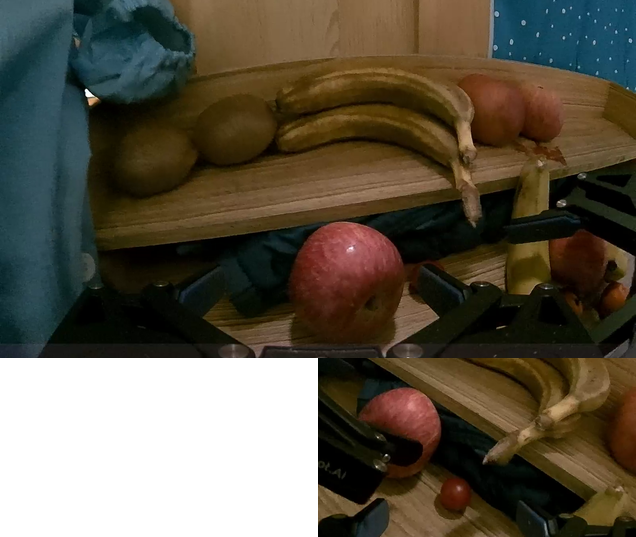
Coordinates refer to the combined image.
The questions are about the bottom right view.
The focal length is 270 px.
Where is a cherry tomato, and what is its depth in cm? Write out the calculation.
Location: (455, 493)
Opposite edges: (453, 510), (457, 477)
Span in pixels = sqrt((457 - 453)^2 + (510 - 477)^2) = 33 px
Physical span: about 2.5 cm
Distance = focal length * physical span / span in pixels = 270 * 2.5 / 33 = 20.5 cm
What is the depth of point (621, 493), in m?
0.130
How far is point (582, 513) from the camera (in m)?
0.141
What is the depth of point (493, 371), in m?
0.260
